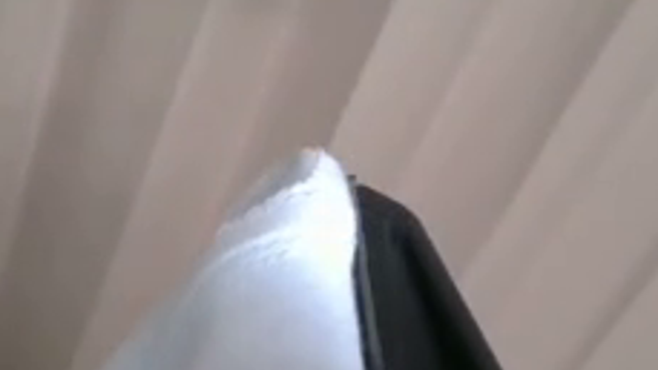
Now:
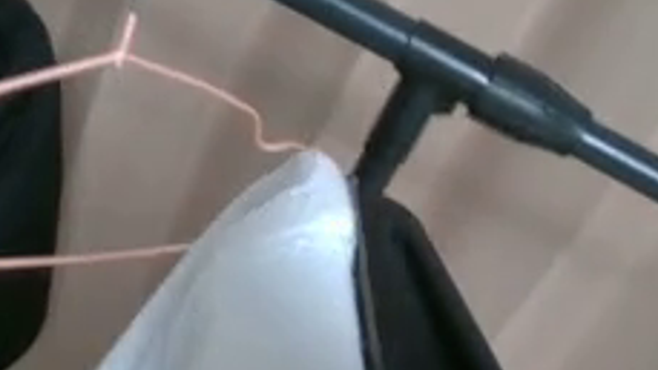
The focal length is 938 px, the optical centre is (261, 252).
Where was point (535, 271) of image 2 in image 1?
[207, 12]
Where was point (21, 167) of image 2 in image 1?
out of view
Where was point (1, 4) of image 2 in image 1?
out of view
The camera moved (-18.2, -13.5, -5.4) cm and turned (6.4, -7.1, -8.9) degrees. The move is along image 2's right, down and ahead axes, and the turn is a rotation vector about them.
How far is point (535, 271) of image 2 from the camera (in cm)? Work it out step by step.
In image 1: (207, 12)
Lens distortion: small
With the camera's turn undone = (207, 12) rotated by (-6.4, 7.1, 8.9) degrees = (352, 124)
Shift in x = 352 - 535 = -183 px
Pixels from centre = 352 - 261 = 91 px
Depth = (focal length * move right - pixels from centre * move ahead) / shift = (938 * (-18.2) - 91 * (-5.4)) / (-183) = (-17071.6 - (-491.4)) / (-183) = -16580.2 / (-183) = 90.6 cm
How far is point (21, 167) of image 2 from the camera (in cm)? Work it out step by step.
In image 1: out of view, so can't triangulate
Depth ≈ 71.6 cm
